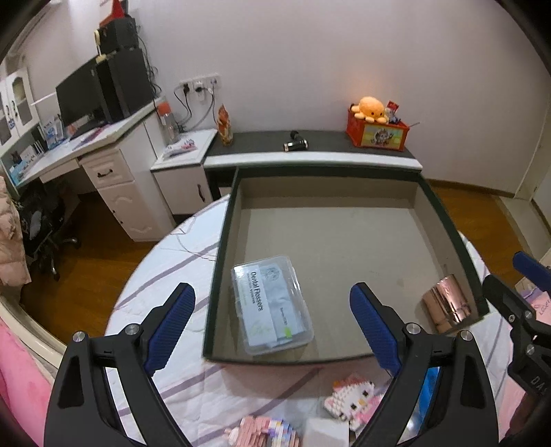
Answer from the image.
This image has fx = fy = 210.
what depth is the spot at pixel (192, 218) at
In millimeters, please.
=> 300 mm
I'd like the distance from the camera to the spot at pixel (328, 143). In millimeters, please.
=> 1057 mm
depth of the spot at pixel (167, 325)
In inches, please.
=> 2.9 in
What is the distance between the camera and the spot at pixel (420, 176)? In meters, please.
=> 0.258 m
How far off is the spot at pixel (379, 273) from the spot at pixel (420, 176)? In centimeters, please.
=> 17.0 cm
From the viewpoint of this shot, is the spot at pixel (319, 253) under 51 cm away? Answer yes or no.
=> yes
